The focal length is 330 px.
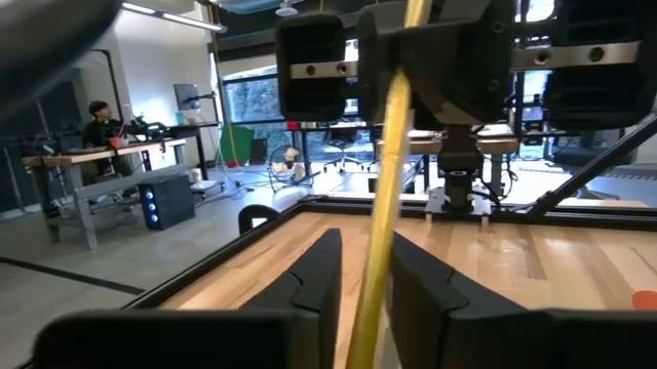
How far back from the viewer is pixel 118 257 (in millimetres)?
2945

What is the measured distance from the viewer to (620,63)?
5.49 inches

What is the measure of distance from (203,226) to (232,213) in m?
0.42

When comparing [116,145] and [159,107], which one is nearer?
[116,145]

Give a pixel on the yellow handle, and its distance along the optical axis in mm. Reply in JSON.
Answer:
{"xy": [384, 174], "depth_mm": 98}

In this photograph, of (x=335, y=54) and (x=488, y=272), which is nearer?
(x=335, y=54)

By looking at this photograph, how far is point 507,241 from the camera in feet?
1.90

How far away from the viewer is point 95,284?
98.44 inches

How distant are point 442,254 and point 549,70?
0.44 metres

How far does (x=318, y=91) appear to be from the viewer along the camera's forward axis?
0.586 ft

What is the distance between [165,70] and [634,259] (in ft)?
17.75

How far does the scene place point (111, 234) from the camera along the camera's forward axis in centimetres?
357.9

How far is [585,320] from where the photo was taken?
35 millimetres

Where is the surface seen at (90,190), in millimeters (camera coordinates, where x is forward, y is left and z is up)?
(3245, 2365, -14)

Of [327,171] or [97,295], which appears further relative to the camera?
[327,171]

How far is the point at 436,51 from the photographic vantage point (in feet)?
0.42

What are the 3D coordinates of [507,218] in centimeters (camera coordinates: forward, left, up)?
(65.9, -35.2, -6.0)

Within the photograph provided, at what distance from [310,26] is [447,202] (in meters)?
0.62
